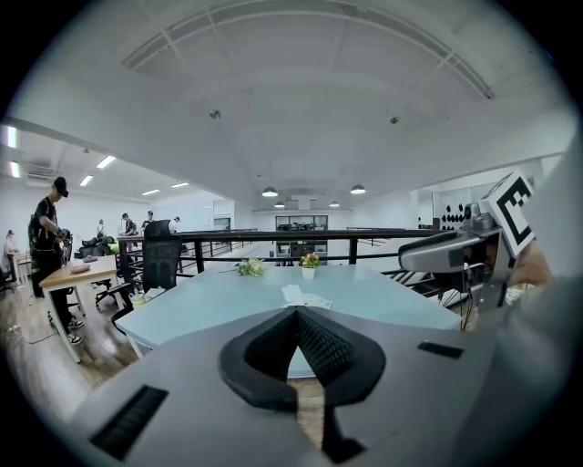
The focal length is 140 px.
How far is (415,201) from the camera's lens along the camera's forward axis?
3.362 m

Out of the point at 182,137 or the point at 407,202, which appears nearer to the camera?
the point at 182,137

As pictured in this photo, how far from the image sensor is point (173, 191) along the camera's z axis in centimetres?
420.4

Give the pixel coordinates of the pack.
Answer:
(305, 296)

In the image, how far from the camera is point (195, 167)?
2.469 meters

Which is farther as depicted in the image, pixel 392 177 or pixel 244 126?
pixel 392 177

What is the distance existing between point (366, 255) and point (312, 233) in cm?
53.4

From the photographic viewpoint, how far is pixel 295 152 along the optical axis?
3740mm

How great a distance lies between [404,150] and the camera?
279.8cm

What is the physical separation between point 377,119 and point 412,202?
104.45 inches

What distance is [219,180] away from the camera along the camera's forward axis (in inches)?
136.54

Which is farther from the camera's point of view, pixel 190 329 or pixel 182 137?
pixel 182 137

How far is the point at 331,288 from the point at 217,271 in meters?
0.744

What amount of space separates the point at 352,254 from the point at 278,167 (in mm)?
4317

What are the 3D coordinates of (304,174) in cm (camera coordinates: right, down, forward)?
(41.8, -234.2, 498.4)

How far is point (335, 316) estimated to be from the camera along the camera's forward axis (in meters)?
0.081

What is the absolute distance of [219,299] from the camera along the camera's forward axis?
0.499 metres

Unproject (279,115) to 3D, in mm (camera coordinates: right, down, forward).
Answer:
(-314, -2599, 2395)
